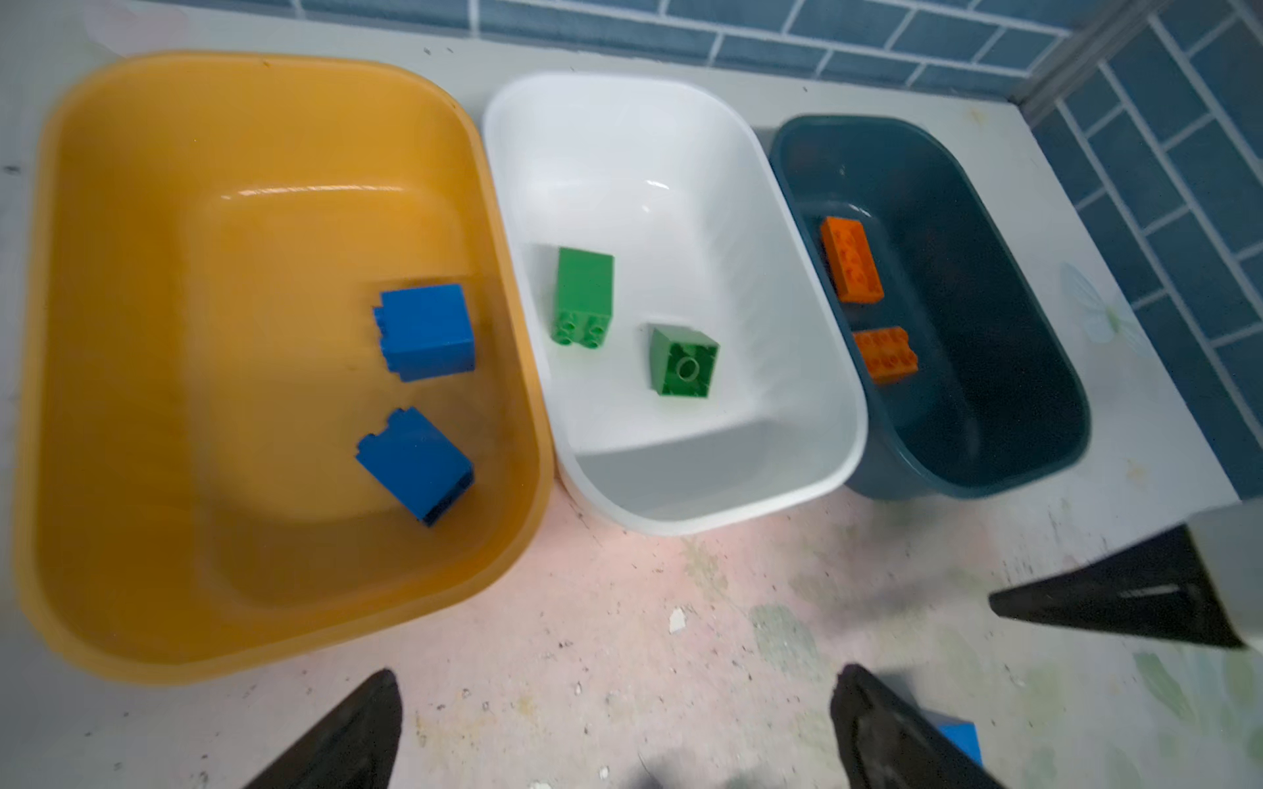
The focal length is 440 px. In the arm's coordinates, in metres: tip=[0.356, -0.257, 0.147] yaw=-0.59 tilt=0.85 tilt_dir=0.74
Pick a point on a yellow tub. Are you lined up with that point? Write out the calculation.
Yellow tub: pixel (204, 204)
Spot straight below the gripper: (536, 641)
Error right in the picture: about -0.185 m
Error up in the picture: about 0.202 m
Picture right, in the arm's axes = (cos(yaw), sin(yaw)) = (cos(-0.59), sin(-0.59)) = (0.831, -0.556)
Picture up, in the arm's axes = (-sin(yaw), cos(yaw)) = (0.556, 0.831)
Move = error right * picture right + error up * picture up = -0.185 * (0.831, -0.556) + 0.202 * (0.556, 0.831) = (-0.041, 0.271) m
Goal = tip + move = (0.356, -0.257) + (-0.041, 0.271) = (0.315, 0.014) m
Distance to move = sqrt((-0.041)^2 + 0.271^2) = 0.274 m
Lined up (within 0.02 m)? 0.274 >= 0.02, so no
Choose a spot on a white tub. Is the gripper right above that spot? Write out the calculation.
White tub: pixel (650, 171)
Spot straight below the gripper: (536, 641)
Error right in the picture: about 0.059 m
Error up in the picture: about 0.278 m
Picture right, in the arm's axes = (cos(yaw), sin(yaw)) = (cos(-0.59), sin(-0.59)) = (0.831, -0.556)
Picture up, in the arm's axes = (-sin(yaw), cos(yaw)) = (0.556, 0.831)
Move = error right * picture right + error up * picture up = 0.059 * (0.831, -0.556) + 0.278 * (0.556, 0.831) = (0.204, 0.198) m
Goal = tip + move = (0.356, -0.257) + (0.204, 0.198) = (0.560, -0.059) m
Distance to move = sqrt(0.204^2 + 0.198^2) = 0.284 m
Lined up (within 0.02 m)? 0.284 >= 0.02, so no
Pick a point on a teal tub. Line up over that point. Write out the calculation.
Teal tub: pixel (990, 308)
Spot straight below the gripper: (536, 641)
Error right in the picture: about 0.287 m
Error up in the picture: about 0.190 m
Picture right, in the arm's axes = (cos(yaw), sin(yaw)) = (cos(-0.59), sin(-0.59)) = (0.831, -0.556)
Picture up, in the arm's axes = (-sin(yaw), cos(yaw)) = (0.556, 0.831)
Move = error right * picture right + error up * picture up = 0.287 * (0.831, -0.556) + 0.190 * (0.556, 0.831) = (0.344, -0.002) m
Goal = tip + move = (0.356, -0.257) + (0.344, -0.002) = (0.700, -0.259) m
Distance to move = sqrt(0.344^2 + (-0.002)^2) = 0.344 m
Already lined up (within 0.02 m)? 0.344 >= 0.02, so no
